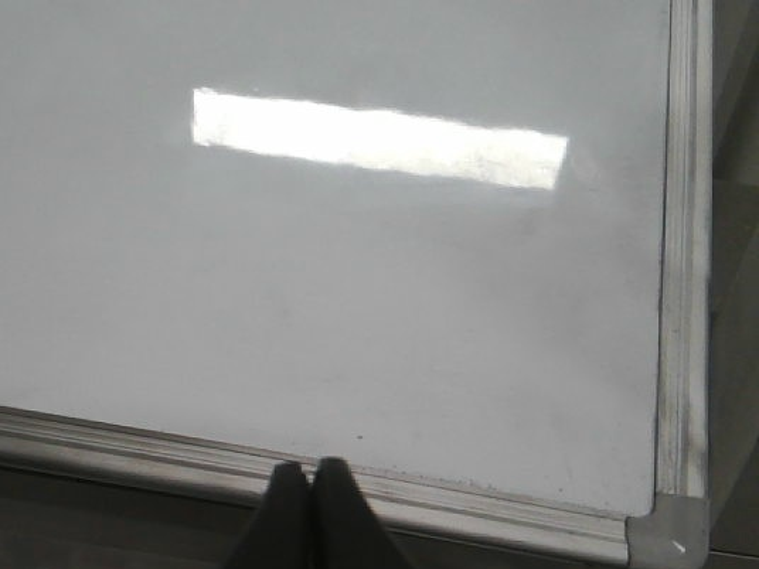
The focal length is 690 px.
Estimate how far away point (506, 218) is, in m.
0.298
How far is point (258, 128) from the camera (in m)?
0.304
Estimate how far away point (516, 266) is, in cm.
29.4
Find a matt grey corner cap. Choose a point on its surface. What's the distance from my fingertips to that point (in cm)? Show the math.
Where the fingertips would meet: pixel (315, 513), depth ≈ 11.7 cm
Matt grey corner cap: pixel (666, 538), depth ≈ 26.6 cm
Forward = object depth − fingertip depth = 26.6 − 11.7 = 14.9 cm
Right of the fingertips ≈ 13.4 cm
Down from the fingertips ≈ 4.9 cm
Total distance = √(forward² + right² + down²) = √(14.9² + 13.4² + 4.9²) = 20.6 cm
